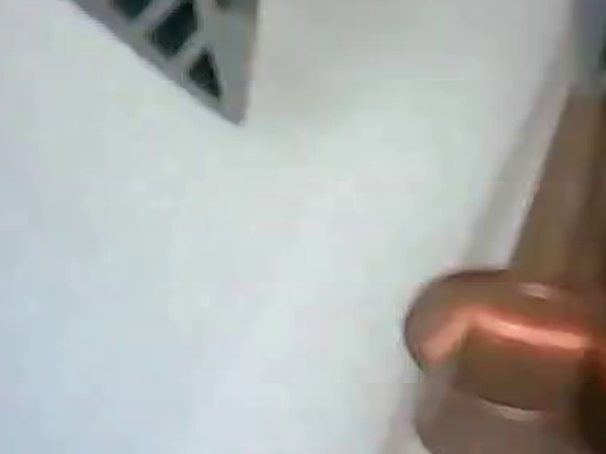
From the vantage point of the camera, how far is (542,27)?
12.5 centimetres

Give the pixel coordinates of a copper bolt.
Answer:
(545, 375)

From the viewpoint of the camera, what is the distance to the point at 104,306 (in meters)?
0.15

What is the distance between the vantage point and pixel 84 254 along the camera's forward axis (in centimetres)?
14.5

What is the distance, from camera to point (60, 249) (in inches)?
5.73
